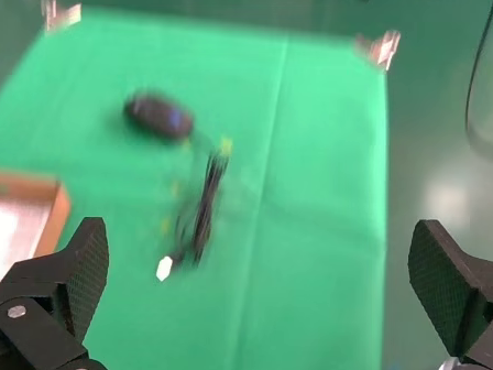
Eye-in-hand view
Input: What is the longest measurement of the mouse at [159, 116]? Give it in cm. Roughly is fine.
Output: 10 centimetres
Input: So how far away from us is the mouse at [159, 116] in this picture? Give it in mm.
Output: 663 millimetres
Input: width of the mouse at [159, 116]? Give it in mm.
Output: 56 millimetres
